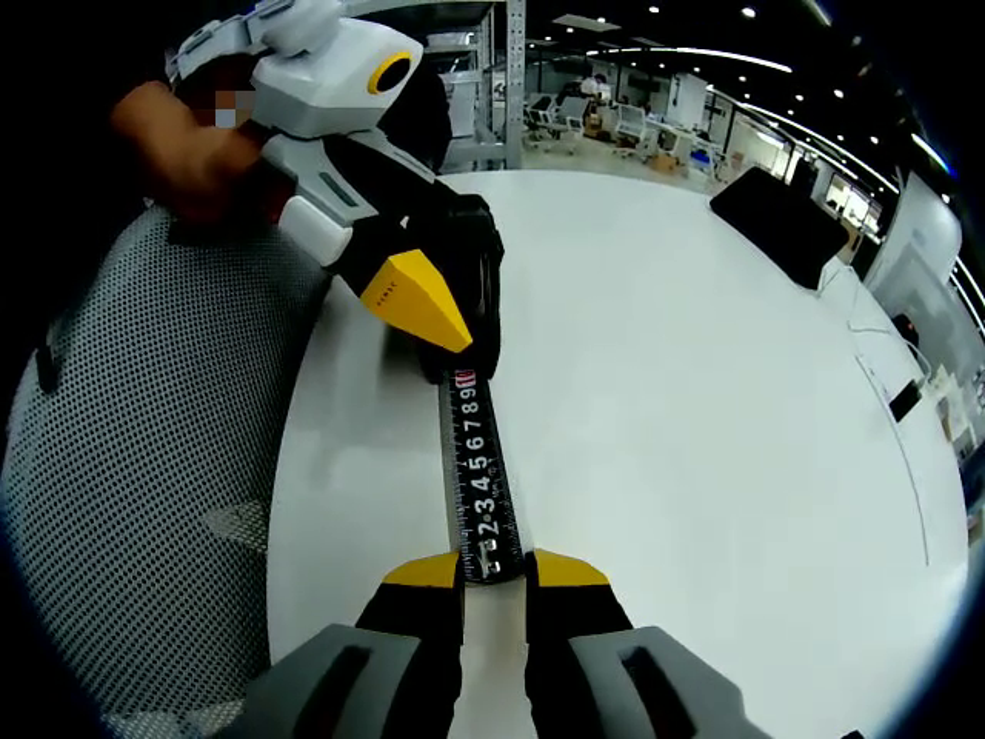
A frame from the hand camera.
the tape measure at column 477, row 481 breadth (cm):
2.6
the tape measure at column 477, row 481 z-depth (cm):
13.3
